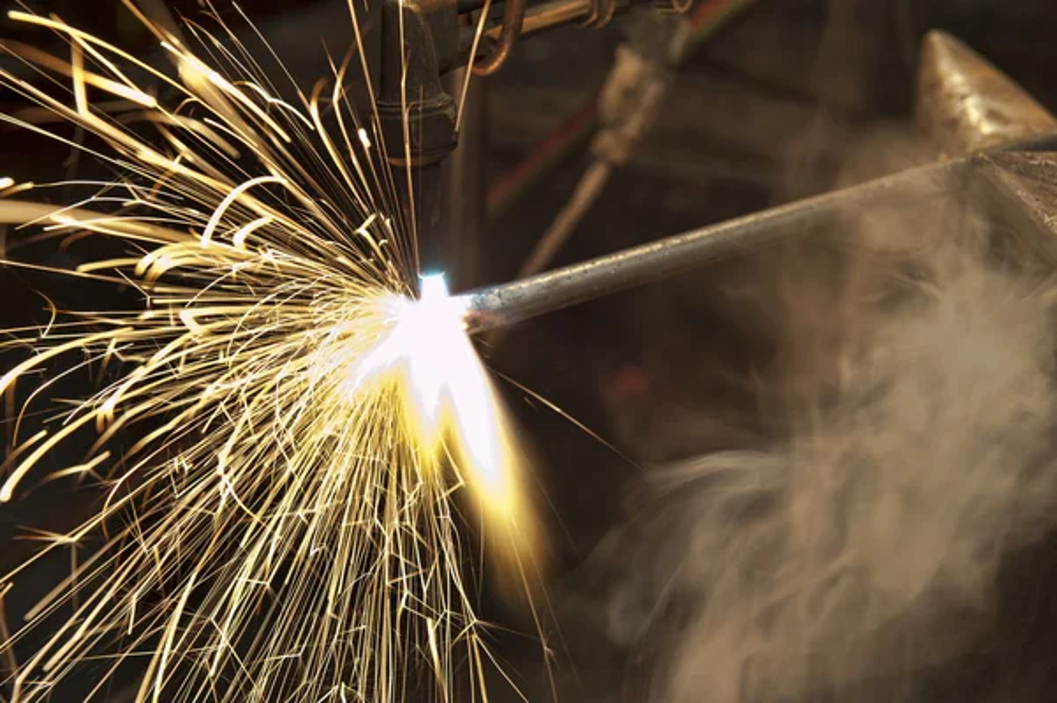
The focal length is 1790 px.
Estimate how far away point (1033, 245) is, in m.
0.767
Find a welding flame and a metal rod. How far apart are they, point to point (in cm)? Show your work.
Welding flame: at (448, 397), depth ≈ 70.6 cm
Metal rod: at (698, 249), depth ≈ 74.5 cm
Difference across the image ≈ 11.9 cm
Depth difference = 74.5 - 70.6 = 3.9 cm
Straight-line distance = √(difference across the image² + depth difference²) = √(11.9² + 3.9²) = 12.5 cm
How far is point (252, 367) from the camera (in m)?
0.716
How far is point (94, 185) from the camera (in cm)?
68.1
